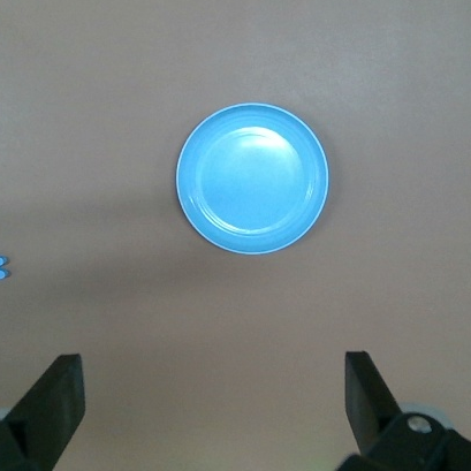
Judging by the image, how wide do you think the blue plate is?
Options: 19.9cm | 12.8cm
Answer: 19.9cm
What depth would a depth sensor at the camera report for the blue plate?
Options: 241.7cm | 59.8cm | 120.2cm | 29.8cm
Answer: 59.8cm
